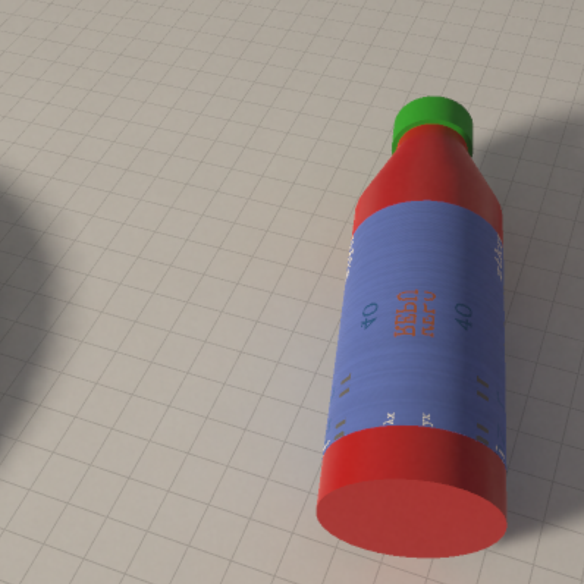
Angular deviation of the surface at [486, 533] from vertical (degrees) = 0
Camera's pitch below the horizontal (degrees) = 51
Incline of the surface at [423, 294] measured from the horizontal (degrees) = 1
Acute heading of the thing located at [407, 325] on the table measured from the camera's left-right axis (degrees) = 82
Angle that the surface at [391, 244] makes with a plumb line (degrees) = 65
